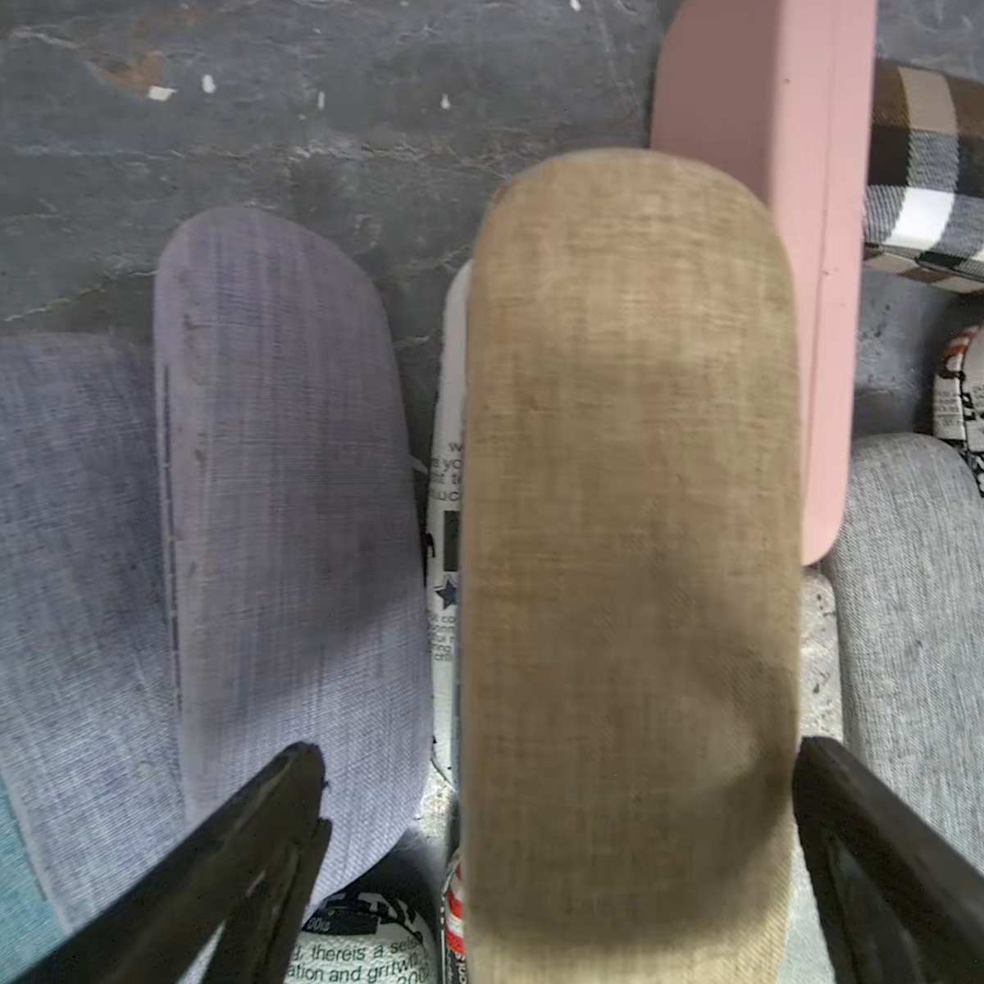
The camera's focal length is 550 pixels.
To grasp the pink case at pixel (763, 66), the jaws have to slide right.
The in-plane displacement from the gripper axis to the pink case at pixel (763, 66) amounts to 4.8 cm right and 10.9 cm up.
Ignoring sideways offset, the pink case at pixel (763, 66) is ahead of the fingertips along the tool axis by 9.6 cm.
